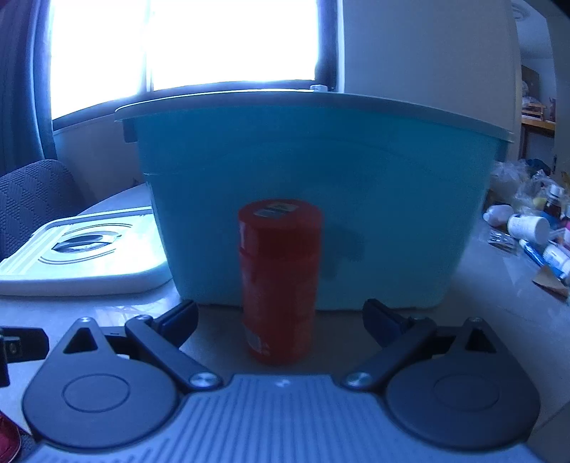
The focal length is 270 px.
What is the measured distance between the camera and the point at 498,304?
213 millimetres

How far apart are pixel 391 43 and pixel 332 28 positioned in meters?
0.23

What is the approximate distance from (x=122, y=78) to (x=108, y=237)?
0.93 m

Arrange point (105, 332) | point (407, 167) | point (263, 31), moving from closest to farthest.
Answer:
point (105, 332) < point (407, 167) < point (263, 31)

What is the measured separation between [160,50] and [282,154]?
106.2 cm

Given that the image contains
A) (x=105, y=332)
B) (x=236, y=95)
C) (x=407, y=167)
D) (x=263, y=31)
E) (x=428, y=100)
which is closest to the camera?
(x=105, y=332)

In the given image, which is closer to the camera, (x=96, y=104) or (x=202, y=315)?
(x=202, y=315)

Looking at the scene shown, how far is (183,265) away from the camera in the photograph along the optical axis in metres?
0.21

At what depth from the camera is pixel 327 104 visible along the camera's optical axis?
0.13 m

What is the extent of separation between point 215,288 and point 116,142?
34.59 inches

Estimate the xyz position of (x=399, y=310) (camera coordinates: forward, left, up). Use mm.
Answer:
(219, -107, -64)

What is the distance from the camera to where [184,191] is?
17.1 cm

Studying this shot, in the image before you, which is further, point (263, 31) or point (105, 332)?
point (263, 31)

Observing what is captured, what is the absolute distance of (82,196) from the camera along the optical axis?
774 millimetres

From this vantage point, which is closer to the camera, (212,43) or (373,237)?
(373,237)

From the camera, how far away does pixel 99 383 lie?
1.75 inches

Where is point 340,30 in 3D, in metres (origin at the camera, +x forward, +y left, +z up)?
(0.661, -0.193, 0.694)

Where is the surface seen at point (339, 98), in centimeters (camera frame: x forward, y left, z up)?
(12.6, -3.1, 7.6)

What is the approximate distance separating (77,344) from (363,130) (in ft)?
0.56

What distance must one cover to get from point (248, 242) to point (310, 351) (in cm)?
9.9

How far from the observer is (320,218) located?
14.0cm

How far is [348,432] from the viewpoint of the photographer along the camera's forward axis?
3.8 cm

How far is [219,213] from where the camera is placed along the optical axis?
177 millimetres
